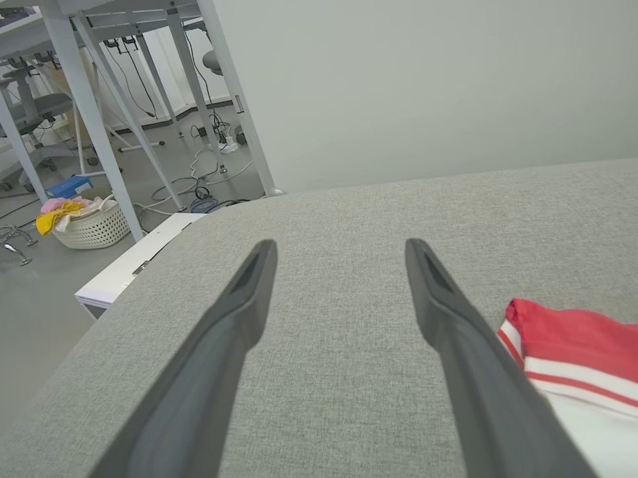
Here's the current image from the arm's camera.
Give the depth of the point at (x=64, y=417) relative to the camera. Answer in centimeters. It's 24.4 cm away.
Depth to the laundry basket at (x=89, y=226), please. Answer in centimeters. Approximately 115.2 cm.
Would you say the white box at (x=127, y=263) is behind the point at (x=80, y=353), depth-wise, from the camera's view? yes
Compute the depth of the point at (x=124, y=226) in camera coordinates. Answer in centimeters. Around 124.0 cm.
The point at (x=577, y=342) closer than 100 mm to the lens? no
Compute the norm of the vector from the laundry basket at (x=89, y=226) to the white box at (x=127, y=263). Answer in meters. About 0.523 m, straight-line.
